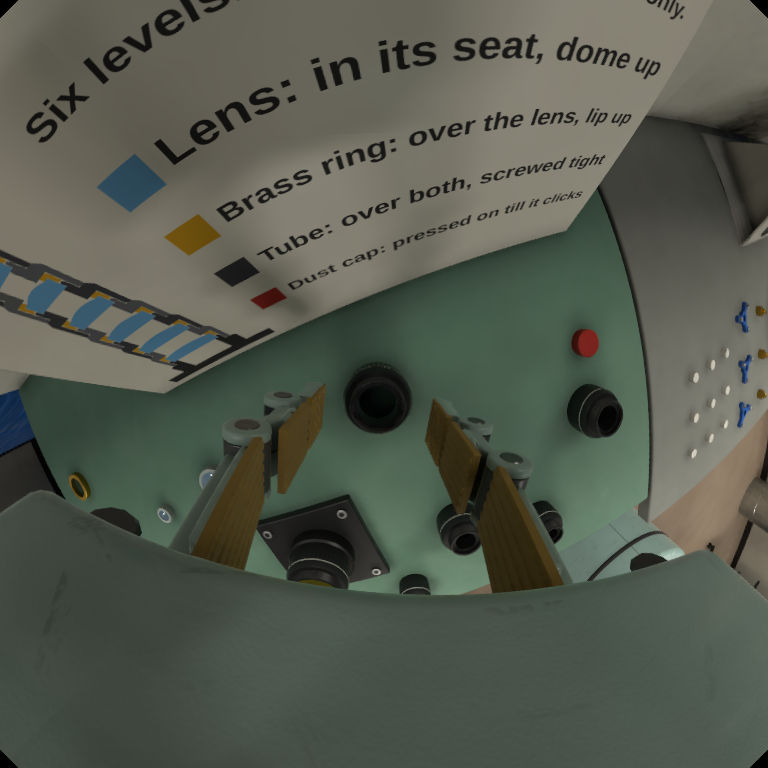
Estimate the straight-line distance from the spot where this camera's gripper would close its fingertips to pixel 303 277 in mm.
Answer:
103

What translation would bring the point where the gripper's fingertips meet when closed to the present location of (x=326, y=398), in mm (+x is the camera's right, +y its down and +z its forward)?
(-45, -13, 77)

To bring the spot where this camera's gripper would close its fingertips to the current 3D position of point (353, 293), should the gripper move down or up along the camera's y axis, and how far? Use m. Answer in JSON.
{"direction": "up", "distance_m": 0.095}

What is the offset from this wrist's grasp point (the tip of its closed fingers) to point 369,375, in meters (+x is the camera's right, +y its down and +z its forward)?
(-0.006, -0.032, 0.042)

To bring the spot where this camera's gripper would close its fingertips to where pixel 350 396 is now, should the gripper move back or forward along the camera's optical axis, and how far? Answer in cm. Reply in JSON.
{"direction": "forward", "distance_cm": 4.5}

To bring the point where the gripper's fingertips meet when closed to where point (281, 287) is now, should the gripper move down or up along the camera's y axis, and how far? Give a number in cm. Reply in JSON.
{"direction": "up", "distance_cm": 8.7}

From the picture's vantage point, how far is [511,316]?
0.264 meters

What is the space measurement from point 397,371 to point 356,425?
0.053 meters

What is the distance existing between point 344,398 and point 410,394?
51 millimetres

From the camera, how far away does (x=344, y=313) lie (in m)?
0.260

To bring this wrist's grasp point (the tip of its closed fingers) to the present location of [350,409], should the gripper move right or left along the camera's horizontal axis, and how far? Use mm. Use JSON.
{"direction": "left", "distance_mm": 20}

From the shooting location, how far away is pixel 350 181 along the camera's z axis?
0.122 meters

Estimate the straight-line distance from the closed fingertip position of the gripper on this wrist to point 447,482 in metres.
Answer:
0.061

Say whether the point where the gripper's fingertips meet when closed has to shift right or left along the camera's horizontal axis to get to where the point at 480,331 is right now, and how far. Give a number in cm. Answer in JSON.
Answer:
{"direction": "right", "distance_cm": 8.8}

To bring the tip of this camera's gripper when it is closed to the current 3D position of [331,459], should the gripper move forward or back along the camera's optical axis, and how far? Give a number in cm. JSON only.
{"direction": "forward", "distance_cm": 8.9}

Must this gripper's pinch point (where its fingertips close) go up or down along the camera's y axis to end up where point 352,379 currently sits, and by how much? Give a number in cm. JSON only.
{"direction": "up", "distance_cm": 2.9}

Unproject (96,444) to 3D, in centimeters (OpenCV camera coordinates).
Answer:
(-35.9, 7.6, 28.0)

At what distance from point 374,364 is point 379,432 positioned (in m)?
0.055

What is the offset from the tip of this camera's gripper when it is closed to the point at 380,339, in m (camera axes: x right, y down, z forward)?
(0.002, -0.063, 0.067)

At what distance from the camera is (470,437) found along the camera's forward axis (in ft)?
0.495
